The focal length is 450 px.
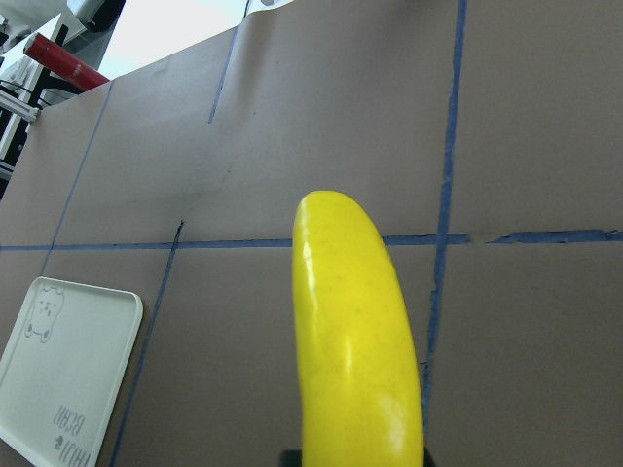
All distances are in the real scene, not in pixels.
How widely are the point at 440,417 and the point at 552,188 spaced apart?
8.27 inches

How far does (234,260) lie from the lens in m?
0.572

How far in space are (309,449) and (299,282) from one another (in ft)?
0.168

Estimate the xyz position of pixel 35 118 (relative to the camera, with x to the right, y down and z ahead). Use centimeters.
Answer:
(-77.3, -31.8, 125.2)

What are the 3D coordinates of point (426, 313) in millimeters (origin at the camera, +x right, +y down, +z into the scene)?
(101, 72, 398)

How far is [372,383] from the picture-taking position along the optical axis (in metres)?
0.122

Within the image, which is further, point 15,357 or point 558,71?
point 15,357

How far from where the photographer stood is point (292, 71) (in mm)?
641

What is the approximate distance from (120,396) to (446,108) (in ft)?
1.803

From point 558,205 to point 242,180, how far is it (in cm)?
39.3

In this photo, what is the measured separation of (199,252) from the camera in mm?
619

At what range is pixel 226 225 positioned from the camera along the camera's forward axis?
0.606 metres

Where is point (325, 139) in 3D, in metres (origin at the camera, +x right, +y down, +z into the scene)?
(0.016, -0.113, 0.552)

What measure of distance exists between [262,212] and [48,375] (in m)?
0.479

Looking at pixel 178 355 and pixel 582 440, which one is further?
pixel 178 355

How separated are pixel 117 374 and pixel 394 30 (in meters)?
0.582

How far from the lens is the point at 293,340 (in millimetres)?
473

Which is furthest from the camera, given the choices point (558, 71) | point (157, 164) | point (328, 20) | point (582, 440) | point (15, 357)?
point (15, 357)

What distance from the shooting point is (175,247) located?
65.6cm

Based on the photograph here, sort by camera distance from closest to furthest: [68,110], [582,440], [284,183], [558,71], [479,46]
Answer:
[582,440]
[558,71]
[479,46]
[284,183]
[68,110]

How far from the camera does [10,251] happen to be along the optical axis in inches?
40.25

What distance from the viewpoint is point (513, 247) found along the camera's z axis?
37.5 cm

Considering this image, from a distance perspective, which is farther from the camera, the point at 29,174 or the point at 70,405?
the point at 29,174
